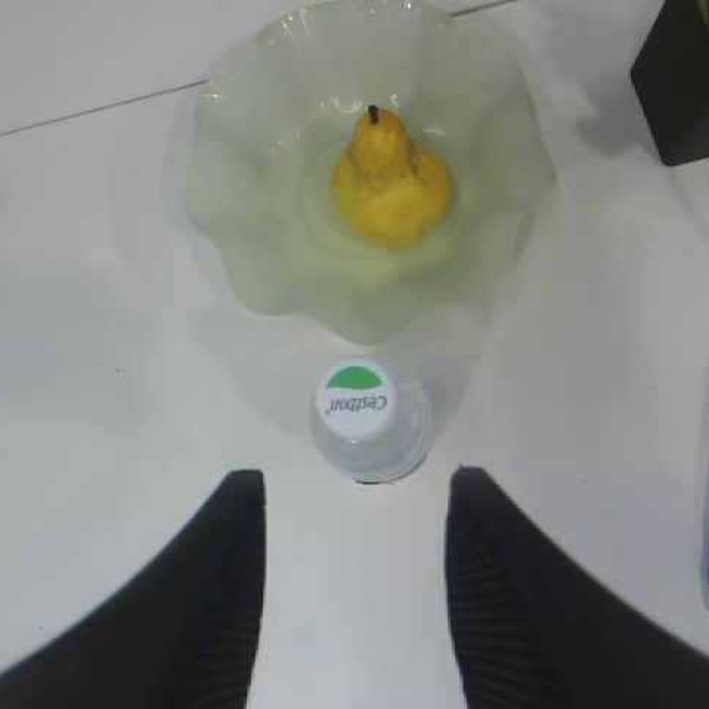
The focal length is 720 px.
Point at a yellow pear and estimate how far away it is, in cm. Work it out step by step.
Pixel: (390, 180)
Opposite edges: (349, 145), (429, 228)
Span in the image = √((429 - 349)² + (228 - 145)²) = 115 px
True span ≈ 7.0 cm
Distance from the camera = focal length · true span / span in the image = 720 · 7.0 / 115 = 43.8 cm
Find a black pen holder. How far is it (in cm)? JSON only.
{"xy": [705, 111], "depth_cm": 40.4}
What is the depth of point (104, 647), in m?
0.070
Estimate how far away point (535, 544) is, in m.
0.093
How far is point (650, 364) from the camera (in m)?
0.443
